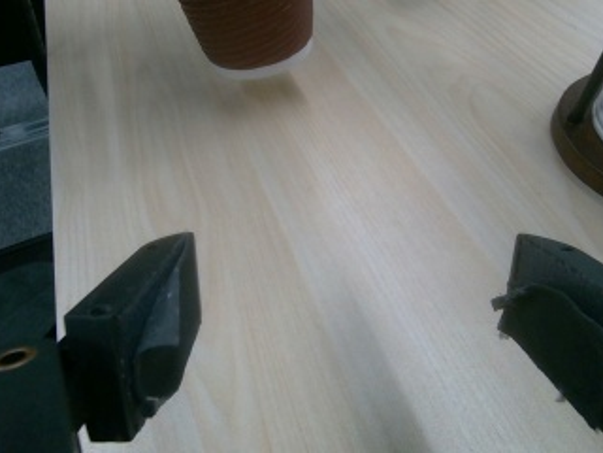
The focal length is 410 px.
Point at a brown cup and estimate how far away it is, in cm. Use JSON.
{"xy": [251, 33], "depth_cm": 20.7}
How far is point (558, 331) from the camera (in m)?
0.079
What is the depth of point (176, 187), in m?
0.221
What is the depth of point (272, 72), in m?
0.229
